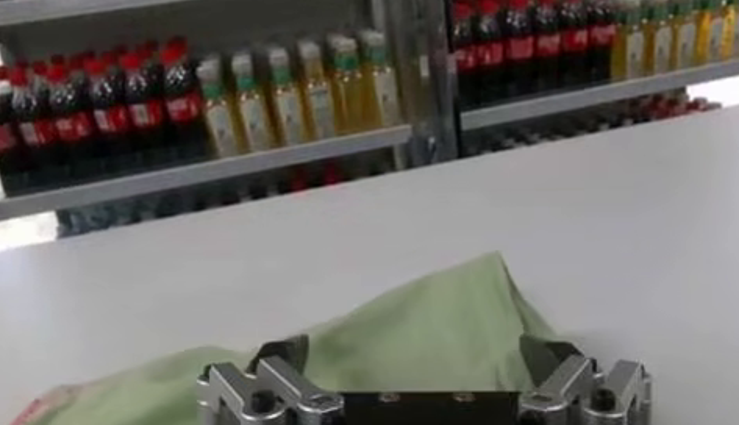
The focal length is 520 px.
Depth estimate for the spot at pixel (x=157, y=338), please. Reply in plain English. The scene depth at the spot at pixel (x=157, y=338) is 37.8cm.
Measured from the camera, is the spot at pixel (x=183, y=105) farther than the spot at pixel (x=524, y=141)? (yes/no) No.
The spot at pixel (x=666, y=86) is it farther from camera than the spot at pixel (x=669, y=185)? (yes/no) Yes.
How far back from the lens is the spot at pixel (x=27, y=269)? Reply in plain English. In this image, the depth of the spot at pixel (x=27, y=269) is roughly 52.5cm.
